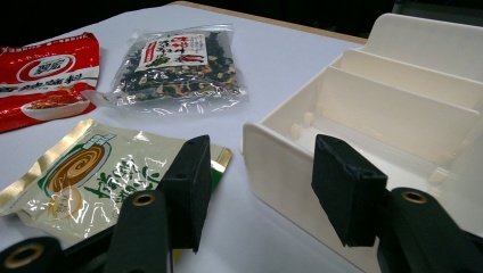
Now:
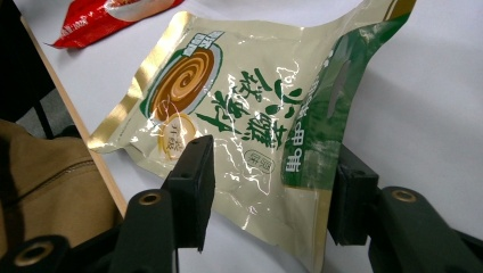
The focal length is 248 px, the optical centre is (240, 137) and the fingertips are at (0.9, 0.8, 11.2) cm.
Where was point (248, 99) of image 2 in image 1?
[123, 178]
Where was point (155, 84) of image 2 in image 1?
[55, 167]
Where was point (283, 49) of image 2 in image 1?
[152, 149]
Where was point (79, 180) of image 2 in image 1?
out of view
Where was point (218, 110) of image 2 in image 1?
[100, 185]
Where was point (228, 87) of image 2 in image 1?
[111, 170]
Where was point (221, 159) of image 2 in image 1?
[97, 216]
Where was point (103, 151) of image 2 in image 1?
out of view
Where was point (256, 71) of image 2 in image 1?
[132, 161]
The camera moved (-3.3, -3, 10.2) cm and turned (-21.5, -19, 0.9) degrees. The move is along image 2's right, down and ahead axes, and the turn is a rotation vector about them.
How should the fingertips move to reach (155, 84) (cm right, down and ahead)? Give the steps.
In image 1: (55, 167)
Lens distortion: small
Corrected for the turn = (55, 167) rotated by (21.5, 19, -0.9) degrees = (158, 76)
Parallax in y = 76 - 84 = -8 px, too small to triangulate
Depth by eye ≈ 16.8 cm
Right of the camera = (x - centre x) * depth / focal length = (155 - 240) * 16.8 / 248 = -5.8 cm
Down from the camera = (y - centre y) * depth / focal length = (84 - 137) * 16.8 / 248 = -3.6 cm
Offset = (right, down, depth) - fingertips = (-5.8, -3.6, 16.8) - (0.9, 0.8, 11.2) = (-6.7, -4.4, 5.6) cm
Between the fingers? no
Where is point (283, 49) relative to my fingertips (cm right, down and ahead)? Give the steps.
In image 1: (152, 149)
Lens distortion: small
Corrected for the turn = (152, 149) rotated by (21.5, 19, -0.9) degrees = (236, 55)
Parallax in x = 236 - 283 = -47 px
Pixels from centre = 236 - 240 = -4 px
Depth = (focal length * move right - pixels from centre * move ahead) / parallax = (248 * (-3.3) - (-4) * 10.2) / (-47) = (-818.4 - (-40.8)) / (-47) = -777.6 / (-47) = 16.5 cm
Right of the camera = (x - centre x) * depth / focal length = (283 - 240) * 16.5 / 248 = 2.9 cm
Down from the camera = (y - centre y) * depth / focal length = (49 - 137) * 16.5 / 248 = -5.9 cm
Offset = (right, down, depth) - fingertips = (2.9, -5.9, 16.5) - (0.9, 0.8, 11.2) = (2.0, -6.7, 5.3) cm
Between the fingers? no
